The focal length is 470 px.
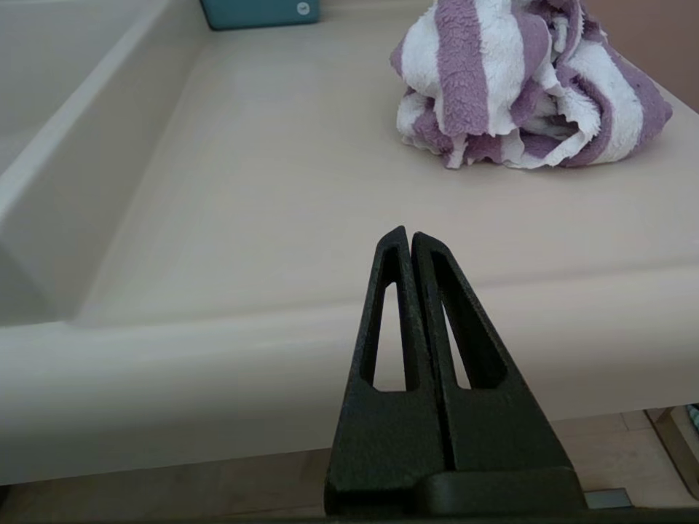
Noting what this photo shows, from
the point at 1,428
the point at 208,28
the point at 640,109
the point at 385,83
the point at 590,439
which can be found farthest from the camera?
the point at 590,439

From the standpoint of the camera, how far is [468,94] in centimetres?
22.4

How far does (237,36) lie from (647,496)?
0.983 m

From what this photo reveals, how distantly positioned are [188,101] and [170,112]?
0.020 meters

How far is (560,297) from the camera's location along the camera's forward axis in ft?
0.614

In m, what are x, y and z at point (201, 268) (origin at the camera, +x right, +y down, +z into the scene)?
(-0.070, 0.003, 0.226)

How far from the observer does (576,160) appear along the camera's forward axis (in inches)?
9.76

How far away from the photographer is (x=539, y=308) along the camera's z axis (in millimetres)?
185

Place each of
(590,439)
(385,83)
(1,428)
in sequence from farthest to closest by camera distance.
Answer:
1. (590,439)
2. (385,83)
3. (1,428)

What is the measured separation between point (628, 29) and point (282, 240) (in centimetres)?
48.7

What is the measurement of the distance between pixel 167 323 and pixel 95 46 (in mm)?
328

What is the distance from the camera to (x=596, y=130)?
233 mm

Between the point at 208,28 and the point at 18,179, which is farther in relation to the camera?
the point at 208,28

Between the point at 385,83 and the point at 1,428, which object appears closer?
the point at 1,428

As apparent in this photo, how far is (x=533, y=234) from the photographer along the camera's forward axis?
0.221 meters

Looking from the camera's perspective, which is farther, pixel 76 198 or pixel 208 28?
pixel 208 28

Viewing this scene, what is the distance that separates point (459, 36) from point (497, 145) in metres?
0.060

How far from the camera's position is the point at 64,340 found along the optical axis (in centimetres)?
19.5

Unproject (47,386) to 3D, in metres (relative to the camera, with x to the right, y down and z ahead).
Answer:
(-0.117, 0.048, 0.188)

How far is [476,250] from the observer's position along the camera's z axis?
0.217 m

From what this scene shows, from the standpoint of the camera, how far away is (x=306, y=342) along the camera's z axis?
186mm

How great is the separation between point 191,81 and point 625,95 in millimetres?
307

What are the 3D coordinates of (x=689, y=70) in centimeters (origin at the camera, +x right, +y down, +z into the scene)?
(39.2, -22.2, 50.9)
